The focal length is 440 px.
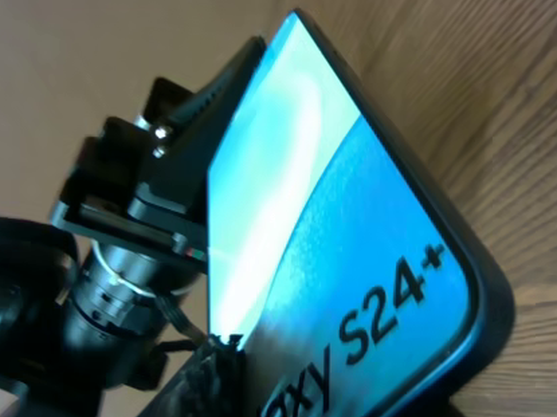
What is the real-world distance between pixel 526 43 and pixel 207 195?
0.190 metres

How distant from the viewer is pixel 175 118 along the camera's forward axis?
8.10 inches

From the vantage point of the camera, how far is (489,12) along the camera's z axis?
242 mm

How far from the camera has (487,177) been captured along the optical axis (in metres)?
0.272

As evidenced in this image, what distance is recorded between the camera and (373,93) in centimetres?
36.3

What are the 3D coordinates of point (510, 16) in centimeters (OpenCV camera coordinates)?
(13.0, -10.7, 23.0)

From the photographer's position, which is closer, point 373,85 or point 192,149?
point 192,149

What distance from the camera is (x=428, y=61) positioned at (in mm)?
296

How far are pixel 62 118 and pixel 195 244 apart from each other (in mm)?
474

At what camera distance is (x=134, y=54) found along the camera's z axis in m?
0.512

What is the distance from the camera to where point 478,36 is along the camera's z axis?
0.253 meters

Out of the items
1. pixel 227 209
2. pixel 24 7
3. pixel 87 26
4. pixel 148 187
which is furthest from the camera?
pixel 87 26

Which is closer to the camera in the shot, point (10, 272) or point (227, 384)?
point (227, 384)

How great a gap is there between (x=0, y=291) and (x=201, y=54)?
15.86 inches

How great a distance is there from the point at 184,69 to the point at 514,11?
42.1 cm

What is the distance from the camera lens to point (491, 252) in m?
0.283

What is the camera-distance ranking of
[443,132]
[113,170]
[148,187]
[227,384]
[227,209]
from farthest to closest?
[443,132] → [113,170] → [148,187] → [227,209] → [227,384]

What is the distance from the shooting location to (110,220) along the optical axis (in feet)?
0.615

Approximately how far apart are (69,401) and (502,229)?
265 mm

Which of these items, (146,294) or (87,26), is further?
(87,26)

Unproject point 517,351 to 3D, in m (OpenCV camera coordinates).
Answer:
(0.163, 0.098, 0.283)

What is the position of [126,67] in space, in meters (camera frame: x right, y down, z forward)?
(-0.178, -0.167, 0.530)

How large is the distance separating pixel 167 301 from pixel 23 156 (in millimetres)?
523
